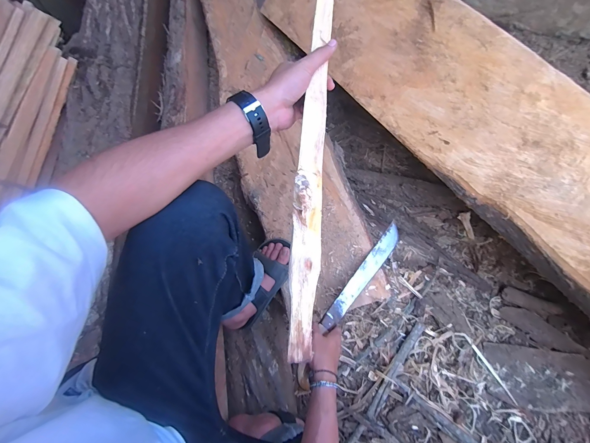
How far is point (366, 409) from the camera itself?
775 mm

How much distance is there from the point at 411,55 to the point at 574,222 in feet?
1.606

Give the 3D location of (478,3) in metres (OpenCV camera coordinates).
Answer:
(0.628, -0.747, 0.948)

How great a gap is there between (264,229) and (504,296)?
0.719 meters

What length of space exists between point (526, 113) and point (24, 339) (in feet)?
2.651

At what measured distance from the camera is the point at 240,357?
737 mm

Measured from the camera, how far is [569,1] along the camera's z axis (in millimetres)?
854

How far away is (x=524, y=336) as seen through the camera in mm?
778

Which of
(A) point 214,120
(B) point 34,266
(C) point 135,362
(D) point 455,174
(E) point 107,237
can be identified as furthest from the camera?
(D) point 455,174

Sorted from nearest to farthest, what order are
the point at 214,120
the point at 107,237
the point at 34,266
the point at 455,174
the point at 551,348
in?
the point at 34,266
the point at 107,237
the point at 214,120
the point at 455,174
the point at 551,348

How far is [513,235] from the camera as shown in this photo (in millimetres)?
626

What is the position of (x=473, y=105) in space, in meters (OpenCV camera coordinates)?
(0.387, -0.250, 0.599)

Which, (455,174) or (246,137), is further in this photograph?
(455,174)

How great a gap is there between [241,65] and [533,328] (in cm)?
115.5

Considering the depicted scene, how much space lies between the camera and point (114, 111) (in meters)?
0.779

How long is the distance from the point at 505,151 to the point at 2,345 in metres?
0.790

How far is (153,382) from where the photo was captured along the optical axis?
0.396 metres

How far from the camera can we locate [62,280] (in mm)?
224

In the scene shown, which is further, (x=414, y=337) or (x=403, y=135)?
(x=414, y=337)

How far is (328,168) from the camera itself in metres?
0.721

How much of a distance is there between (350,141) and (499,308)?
711 millimetres

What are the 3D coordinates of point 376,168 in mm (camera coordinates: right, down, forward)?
(285, -186, 969)

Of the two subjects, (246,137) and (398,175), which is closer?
(246,137)
